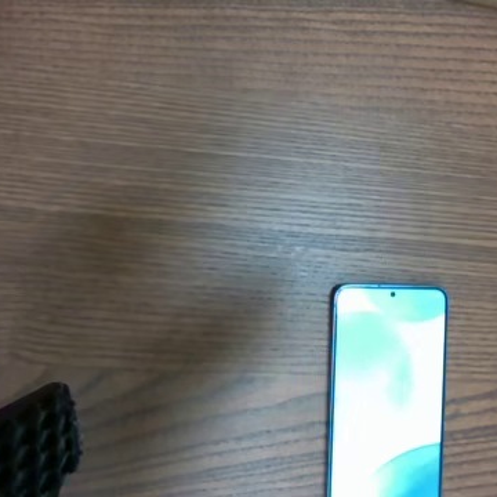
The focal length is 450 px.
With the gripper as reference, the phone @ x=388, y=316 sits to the right.
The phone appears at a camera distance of 0.28 meters.
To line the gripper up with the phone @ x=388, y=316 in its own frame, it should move 0.06 meters to the right and 0.09 meters down.
